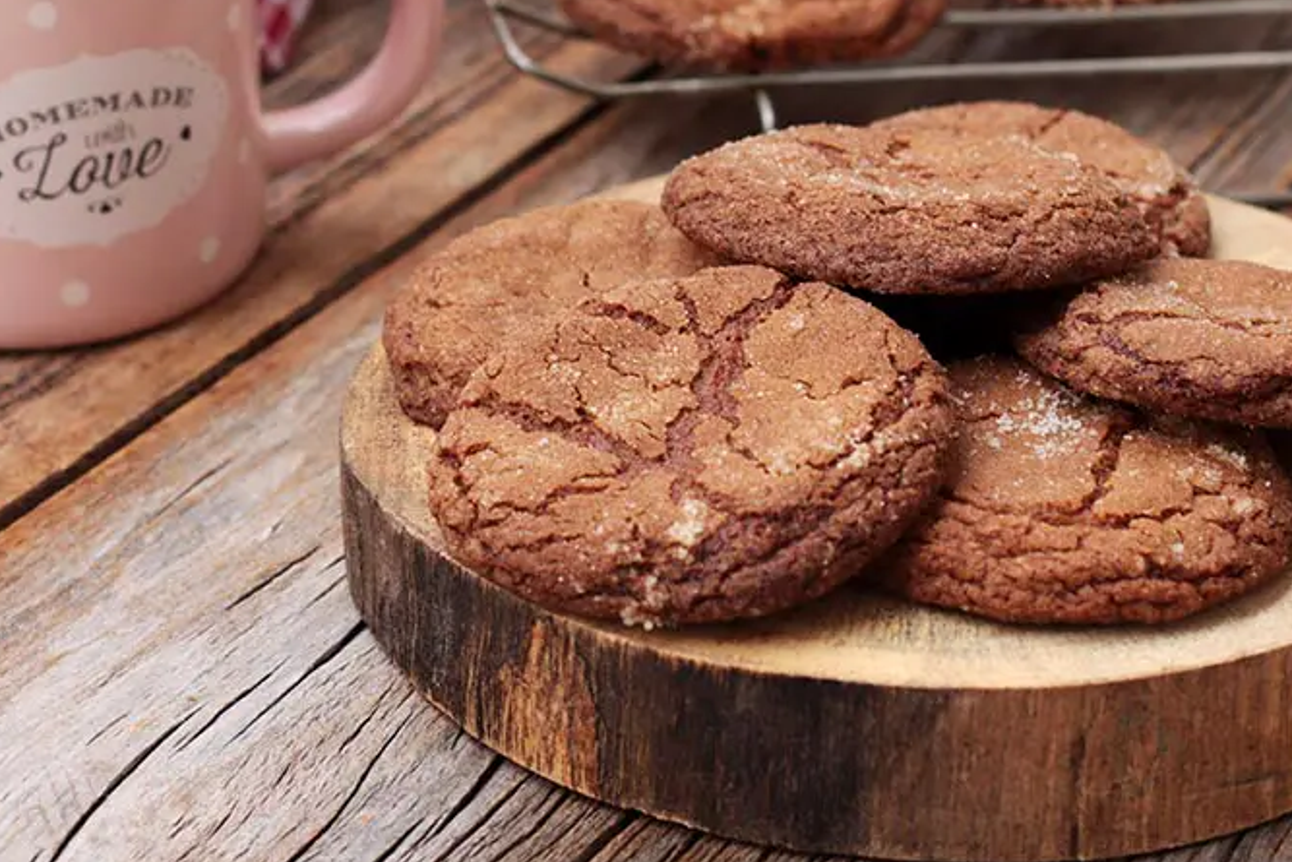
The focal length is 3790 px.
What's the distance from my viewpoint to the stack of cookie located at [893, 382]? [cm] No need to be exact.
56
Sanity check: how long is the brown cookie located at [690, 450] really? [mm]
78
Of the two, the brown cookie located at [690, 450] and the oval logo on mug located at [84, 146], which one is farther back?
oval logo on mug
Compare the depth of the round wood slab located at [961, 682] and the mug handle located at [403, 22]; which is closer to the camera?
round wood slab
